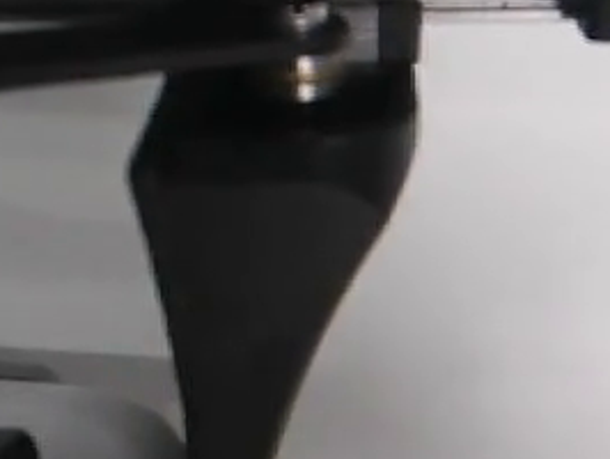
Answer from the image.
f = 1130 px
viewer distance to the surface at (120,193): 7.4 inches
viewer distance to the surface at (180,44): 3.9 inches
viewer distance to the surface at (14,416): 5.8 inches
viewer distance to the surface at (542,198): 7.5 inches
